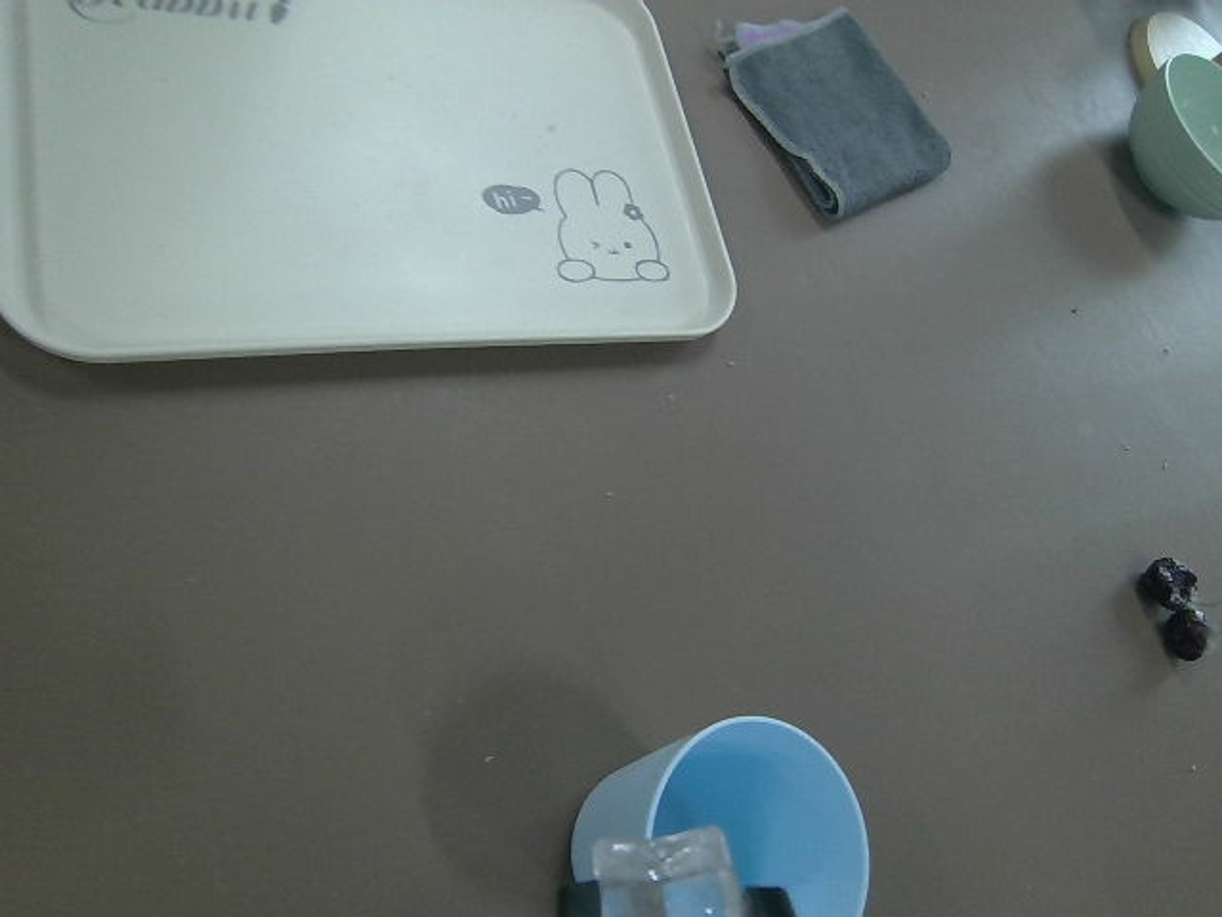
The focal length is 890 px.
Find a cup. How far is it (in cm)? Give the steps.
Position in the image: (753, 778)
Endpoints: (596, 786), (863, 830)
Apparent size = √((863 - 596)² + (830 - 786)²) = 271 px
Actual size ≈ 9.2 cm
Distance = focal length · actual size / apparent size = 890 · 9.2 / 271 = 30.2 cm
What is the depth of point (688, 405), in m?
0.413
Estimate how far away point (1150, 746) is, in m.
0.456
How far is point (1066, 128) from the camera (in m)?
0.647
